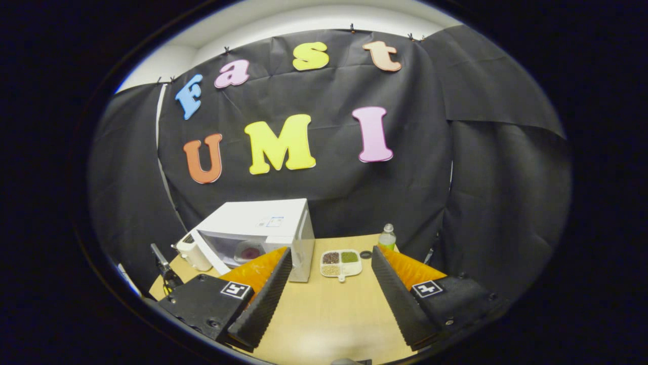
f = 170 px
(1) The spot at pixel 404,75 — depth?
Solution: 0.538 m
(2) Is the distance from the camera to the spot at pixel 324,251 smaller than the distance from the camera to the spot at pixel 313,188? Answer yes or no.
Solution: yes
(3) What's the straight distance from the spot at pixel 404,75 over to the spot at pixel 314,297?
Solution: 1.112 m
